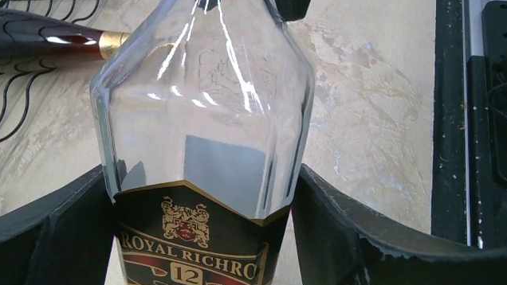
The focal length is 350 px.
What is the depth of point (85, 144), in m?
0.344
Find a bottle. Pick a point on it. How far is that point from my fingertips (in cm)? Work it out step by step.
Where the fingertips would meet: pixel (206, 170), depth ≈ 14.8 cm
Bottle: pixel (13, 40), depth ≈ 36.9 cm
Forward = object depth - fingertip depth = 36.9 - 14.8 = 22.1 cm
Right of the fingertips ≈ -22.0 cm
Down from the fingertips ≈ -10.3 cm
Distance = √(forward² + right² + down²) = √(22.1² + (-22.0)² + (-10.3)²) = 32.8 cm
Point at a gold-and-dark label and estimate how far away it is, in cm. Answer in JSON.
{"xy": [198, 251], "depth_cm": 10.6}
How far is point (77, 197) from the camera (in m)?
0.103
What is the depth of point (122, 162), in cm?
10.4
